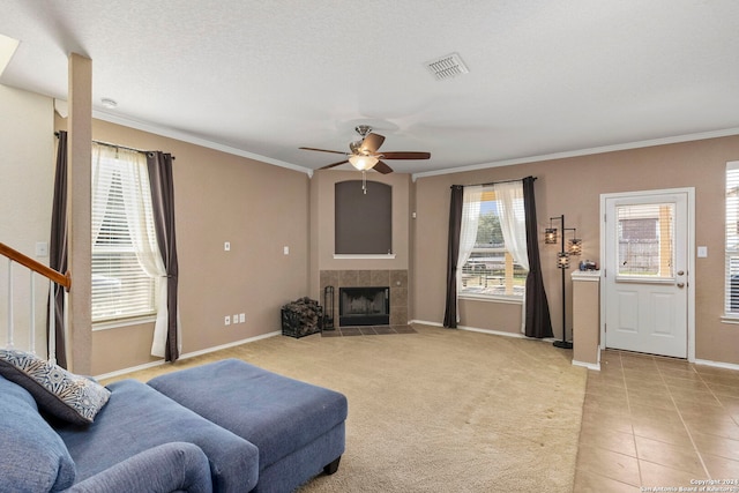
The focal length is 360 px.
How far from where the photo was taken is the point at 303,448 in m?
1.92

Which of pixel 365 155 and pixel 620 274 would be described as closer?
pixel 365 155

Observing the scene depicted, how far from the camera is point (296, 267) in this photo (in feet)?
18.9

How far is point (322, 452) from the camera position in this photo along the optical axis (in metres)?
2.04

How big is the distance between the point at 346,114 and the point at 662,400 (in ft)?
12.8

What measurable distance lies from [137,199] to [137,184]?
0.16 metres

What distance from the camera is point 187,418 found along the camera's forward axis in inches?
68.3

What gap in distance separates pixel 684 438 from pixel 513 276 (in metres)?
3.06

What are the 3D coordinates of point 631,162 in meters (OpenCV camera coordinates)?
(3.30, -1.06, 4.52)

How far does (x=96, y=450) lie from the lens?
4.78 feet

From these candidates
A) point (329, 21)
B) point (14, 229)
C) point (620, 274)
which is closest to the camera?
point (329, 21)

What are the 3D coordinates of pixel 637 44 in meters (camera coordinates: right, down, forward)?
(1.74, -1.31, 2.32)

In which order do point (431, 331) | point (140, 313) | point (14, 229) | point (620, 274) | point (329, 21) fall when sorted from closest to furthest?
point (329, 21) → point (14, 229) → point (140, 313) → point (620, 274) → point (431, 331)

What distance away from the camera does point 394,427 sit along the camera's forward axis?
2666mm

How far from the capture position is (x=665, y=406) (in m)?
3.01

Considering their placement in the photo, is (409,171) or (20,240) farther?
(409,171)

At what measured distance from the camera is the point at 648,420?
2.78m

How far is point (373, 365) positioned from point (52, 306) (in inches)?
119

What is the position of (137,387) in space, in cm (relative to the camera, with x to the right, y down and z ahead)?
(-136, 83, 211)

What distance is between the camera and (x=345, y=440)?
246cm

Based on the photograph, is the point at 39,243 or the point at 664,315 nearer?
the point at 39,243

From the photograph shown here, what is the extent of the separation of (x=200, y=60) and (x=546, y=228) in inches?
184

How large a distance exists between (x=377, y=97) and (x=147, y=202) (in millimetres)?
2710
